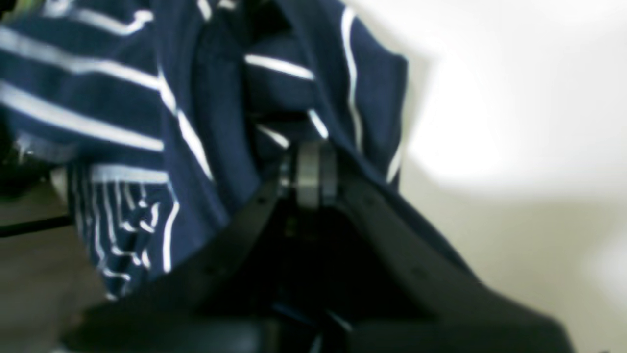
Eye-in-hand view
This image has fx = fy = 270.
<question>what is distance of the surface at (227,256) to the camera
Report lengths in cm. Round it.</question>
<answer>I'd say 6 cm.</answer>
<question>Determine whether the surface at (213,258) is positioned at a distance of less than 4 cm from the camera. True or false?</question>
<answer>False</answer>
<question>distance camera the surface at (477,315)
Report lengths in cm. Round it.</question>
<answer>Maybe 5 cm.</answer>
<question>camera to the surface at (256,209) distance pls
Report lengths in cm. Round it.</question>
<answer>Roughly 8 cm.</answer>
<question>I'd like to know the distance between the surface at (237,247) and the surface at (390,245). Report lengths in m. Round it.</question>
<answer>Approximately 0.04 m.</answer>
